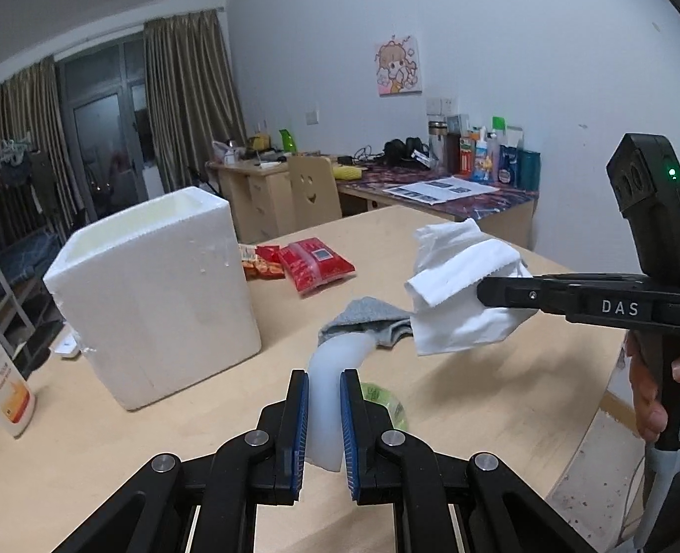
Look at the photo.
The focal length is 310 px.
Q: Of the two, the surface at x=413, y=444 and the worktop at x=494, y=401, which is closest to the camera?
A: Should be the surface at x=413, y=444.
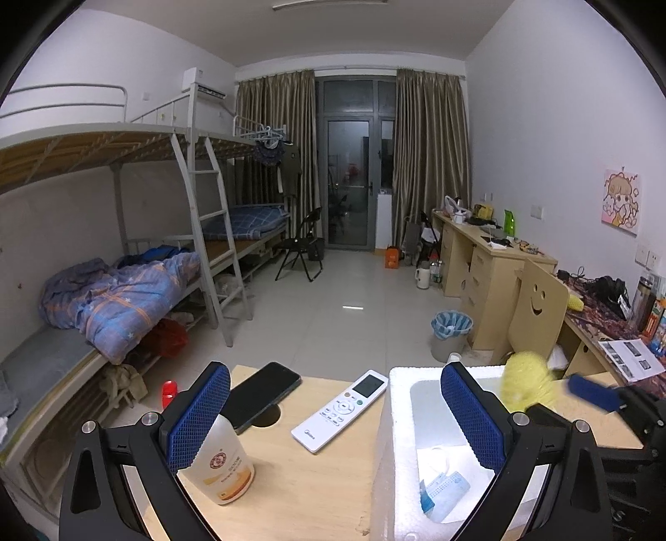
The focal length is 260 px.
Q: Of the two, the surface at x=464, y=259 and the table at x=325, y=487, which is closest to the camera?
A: Should be the table at x=325, y=487.
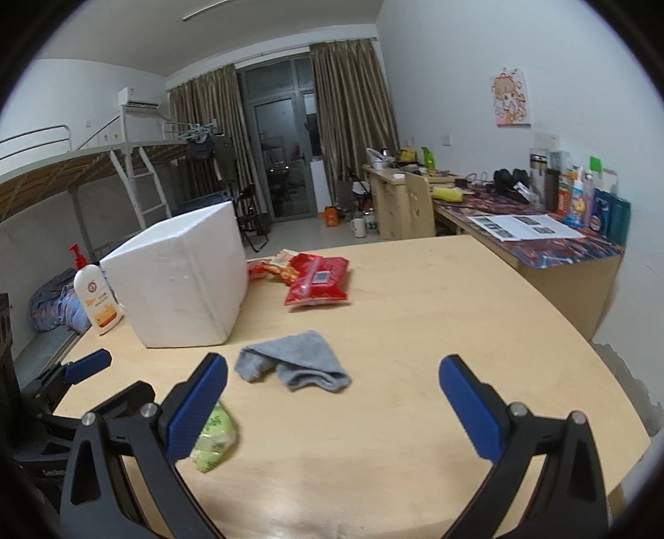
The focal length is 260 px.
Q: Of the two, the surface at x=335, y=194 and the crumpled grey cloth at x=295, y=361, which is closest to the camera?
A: Should be the crumpled grey cloth at x=295, y=361.
